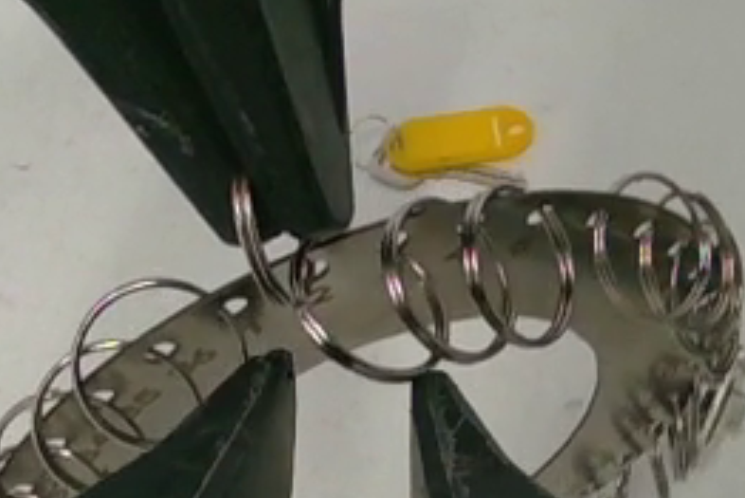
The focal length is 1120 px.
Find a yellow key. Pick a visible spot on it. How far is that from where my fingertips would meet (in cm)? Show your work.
Where the fingertips would meet: pixel (346, 389), depth ≈ 14.9 cm
Yellow key: pixel (430, 146), depth ≈ 36.7 cm
Ahead = object depth - fingertip depth = 36.7 - 14.9 = 21.8 cm
Right of the fingertips ≈ 2.0 cm
Down from the fingertips ≈ -5.4 cm
Total distance = √(ahead² + right² + down²) = √(21.8² + 2.0² + (-5.4)²) = 22.5 cm
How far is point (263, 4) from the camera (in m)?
0.11
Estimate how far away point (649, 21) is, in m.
0.39
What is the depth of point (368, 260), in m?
0.14
